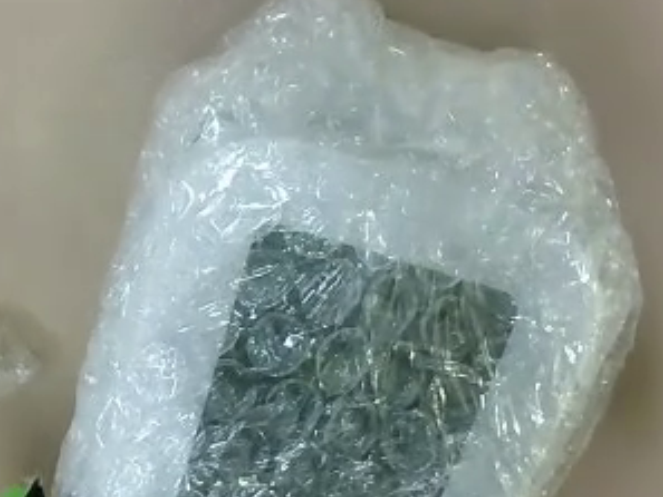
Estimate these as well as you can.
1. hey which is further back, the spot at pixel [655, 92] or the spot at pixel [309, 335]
I'd go with the spot at pixel [655, 92].
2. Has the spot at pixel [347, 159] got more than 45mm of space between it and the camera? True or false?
true
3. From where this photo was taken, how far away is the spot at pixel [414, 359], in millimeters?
Roughly 118mm.
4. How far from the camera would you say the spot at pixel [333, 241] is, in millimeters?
Maybe 112mm.
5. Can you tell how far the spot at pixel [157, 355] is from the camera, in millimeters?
Estimated at 116mm.
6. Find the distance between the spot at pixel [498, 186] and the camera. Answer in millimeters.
Approximately 110mm.
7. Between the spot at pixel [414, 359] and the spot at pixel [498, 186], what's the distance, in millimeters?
About 28mm apart.
